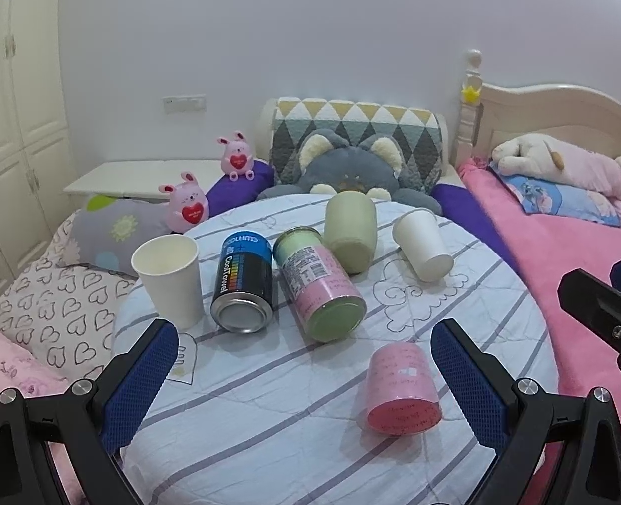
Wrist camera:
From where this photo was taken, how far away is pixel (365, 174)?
approximately 1.000 m
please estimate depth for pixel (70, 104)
approximately 1.304 m
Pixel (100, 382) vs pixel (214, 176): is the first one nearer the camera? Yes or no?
yes
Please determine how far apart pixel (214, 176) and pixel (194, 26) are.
approximately 0.732 m
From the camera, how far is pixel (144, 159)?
approximately 1.495 m
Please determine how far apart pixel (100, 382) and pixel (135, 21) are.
approximately 1.713 m
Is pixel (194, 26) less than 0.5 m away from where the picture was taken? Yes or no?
no
